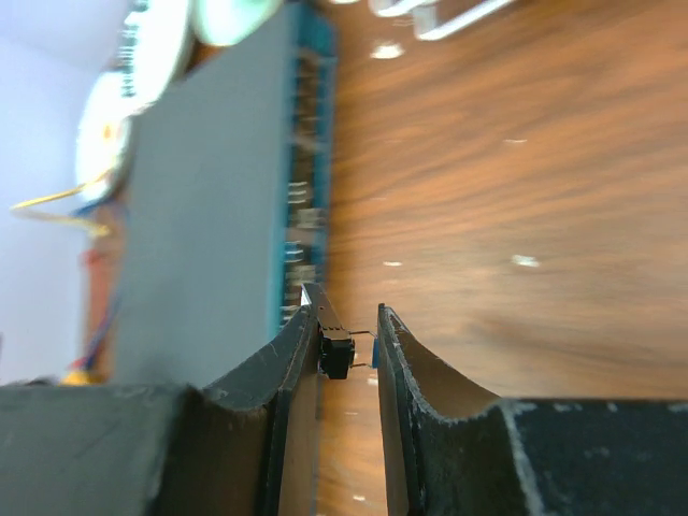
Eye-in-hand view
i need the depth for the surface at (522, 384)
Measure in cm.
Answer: I'd estimate 19.9 cm.
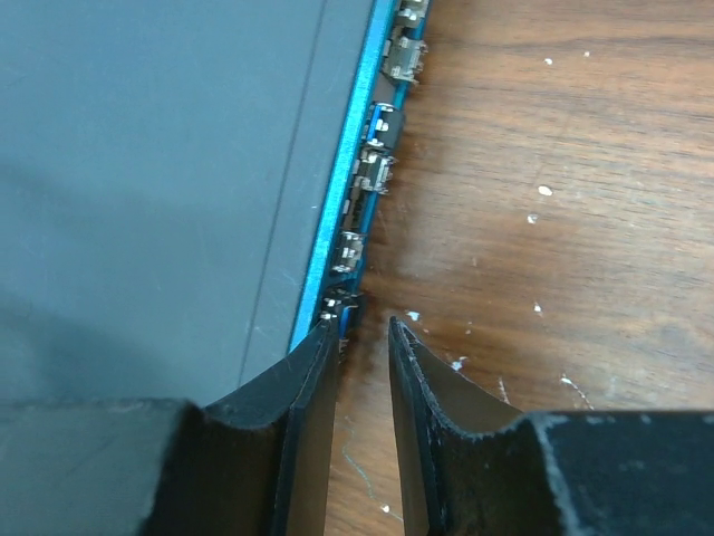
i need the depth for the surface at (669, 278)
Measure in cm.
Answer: I'd estimate 14.4 cm.
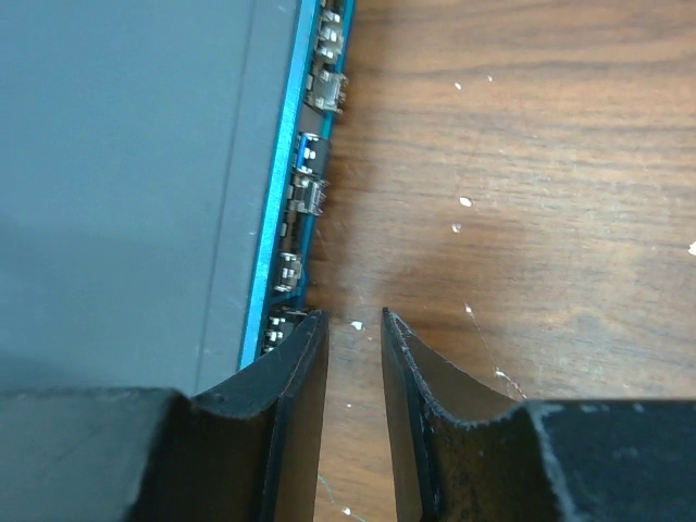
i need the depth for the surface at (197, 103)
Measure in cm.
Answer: I'd estimate 14.5 cm.
